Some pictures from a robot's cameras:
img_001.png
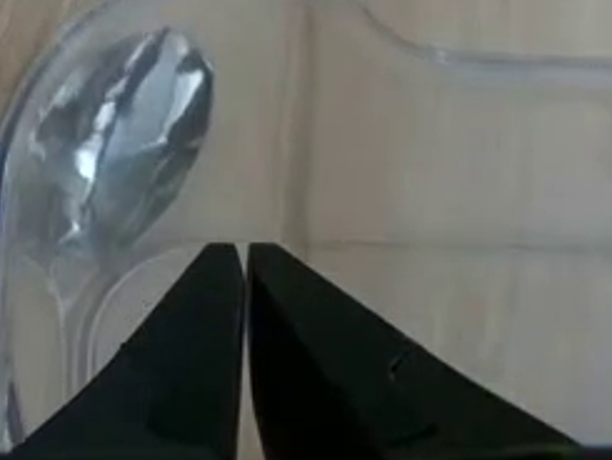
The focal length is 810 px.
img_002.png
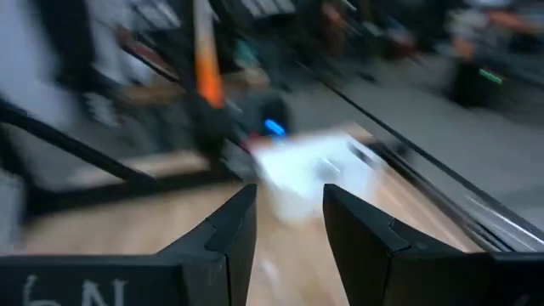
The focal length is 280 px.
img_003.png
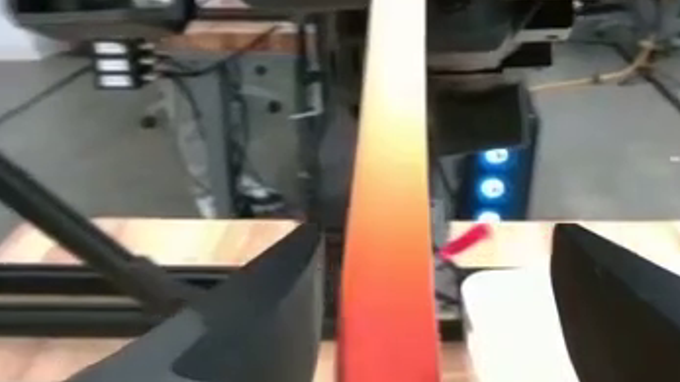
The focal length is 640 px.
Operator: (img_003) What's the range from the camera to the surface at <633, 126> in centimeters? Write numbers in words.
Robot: three hundred nine centimetres
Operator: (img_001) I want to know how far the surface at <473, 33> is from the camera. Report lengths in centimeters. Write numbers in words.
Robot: twenty-three centimetres
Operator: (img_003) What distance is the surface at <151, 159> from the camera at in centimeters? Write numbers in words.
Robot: two hundred eighty-one centimetres
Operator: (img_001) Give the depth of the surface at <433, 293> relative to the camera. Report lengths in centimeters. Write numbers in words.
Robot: twenty centimetres
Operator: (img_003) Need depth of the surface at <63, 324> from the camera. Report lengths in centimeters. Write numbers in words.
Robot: fifty-four centimetres
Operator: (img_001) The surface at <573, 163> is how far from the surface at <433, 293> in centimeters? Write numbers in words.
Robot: five centimetres
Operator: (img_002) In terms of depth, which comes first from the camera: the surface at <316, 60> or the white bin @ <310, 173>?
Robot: the white bin @ <310, 173>
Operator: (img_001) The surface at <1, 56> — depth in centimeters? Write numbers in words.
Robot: nineteen centimetres
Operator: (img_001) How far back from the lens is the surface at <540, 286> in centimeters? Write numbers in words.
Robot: twenty-one centimetres
